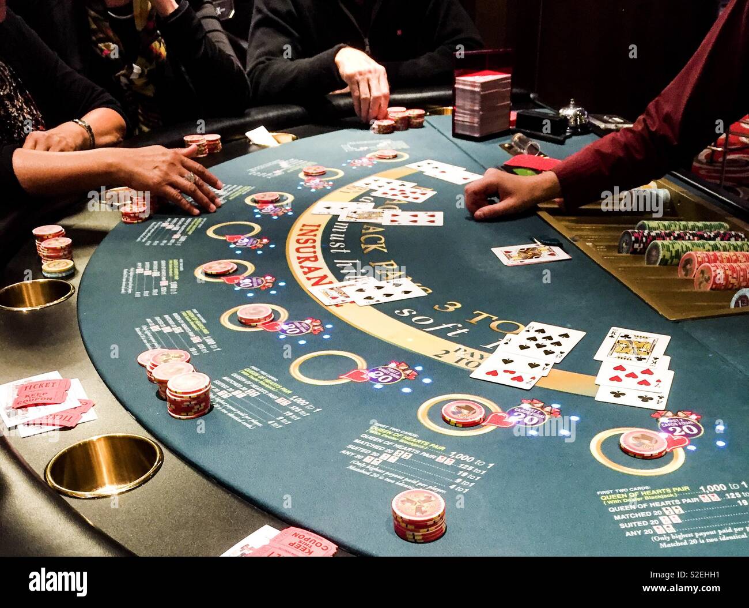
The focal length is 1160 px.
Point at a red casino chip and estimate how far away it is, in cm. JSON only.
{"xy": [418, 506], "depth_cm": 85.4}
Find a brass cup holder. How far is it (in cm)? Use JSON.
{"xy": [104, 465], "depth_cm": 93.9}
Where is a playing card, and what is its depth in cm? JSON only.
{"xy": [542, 342], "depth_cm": 107.5}
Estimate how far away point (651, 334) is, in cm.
108.8
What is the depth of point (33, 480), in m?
0.89
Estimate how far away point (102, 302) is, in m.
1.18
